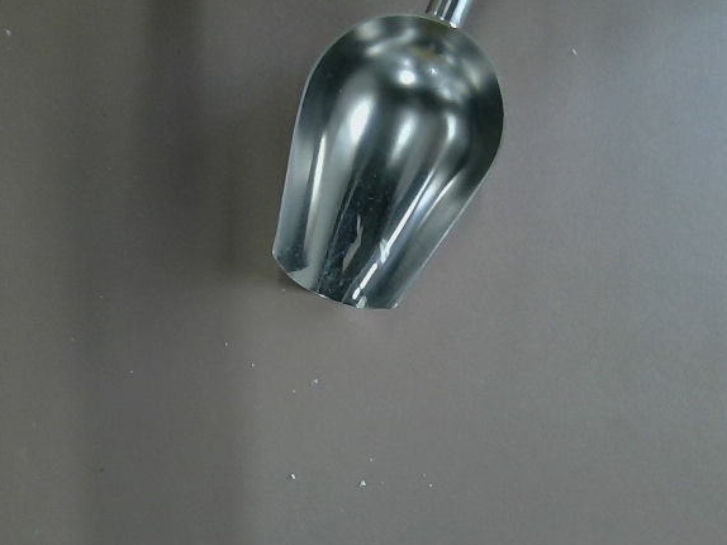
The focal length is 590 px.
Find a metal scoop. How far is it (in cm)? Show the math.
Pixel: (400, 122)
Endpoints: (362, 306), (420, 17)
Apparent span = sqrt((420 - 362)^2 + (306 - 17)^2) = 295 px
Physical span: about 14.2 cm
Depth = focal length * physical span / apparent span = 590 * 14.2 / 295 = 28.4 cm
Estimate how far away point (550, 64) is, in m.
0.315
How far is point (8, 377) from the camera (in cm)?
32.0
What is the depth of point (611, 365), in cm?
32.8
